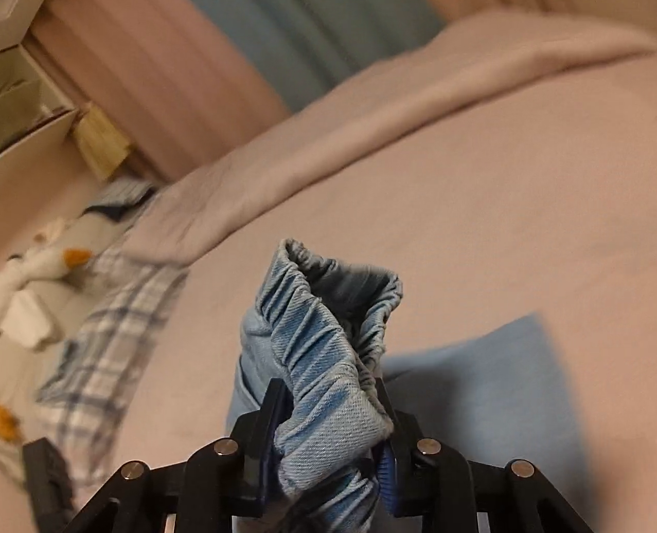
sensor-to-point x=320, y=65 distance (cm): 119.0
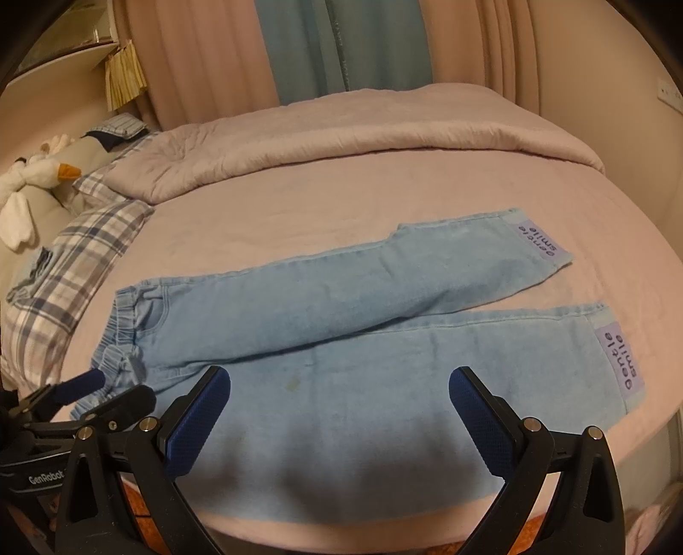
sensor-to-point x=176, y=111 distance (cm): 104.6
